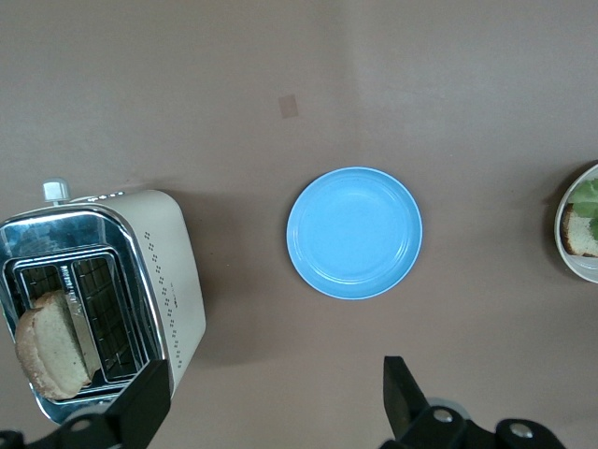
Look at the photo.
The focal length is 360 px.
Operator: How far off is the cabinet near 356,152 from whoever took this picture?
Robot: Can't see any cabinet.
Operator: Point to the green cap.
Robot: Not in view.
Operator: Can you see the toaster? (Y/N)
Robot: Y.
